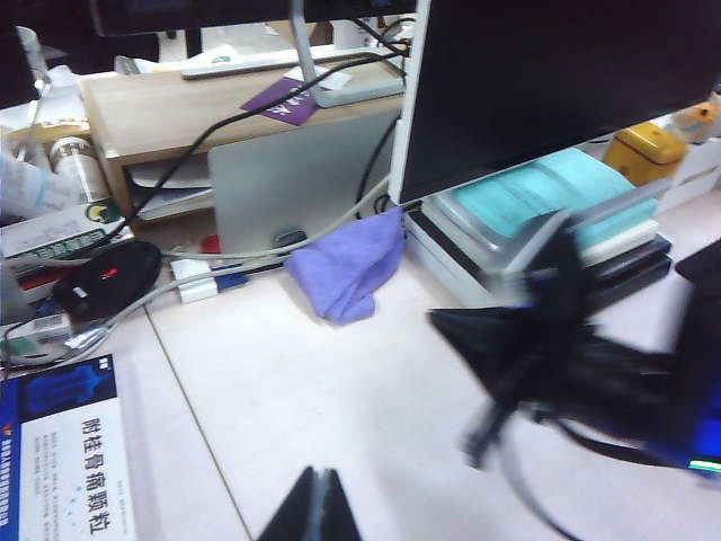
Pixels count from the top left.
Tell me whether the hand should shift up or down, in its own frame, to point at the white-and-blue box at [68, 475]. down
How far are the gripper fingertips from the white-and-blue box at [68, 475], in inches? 16.0
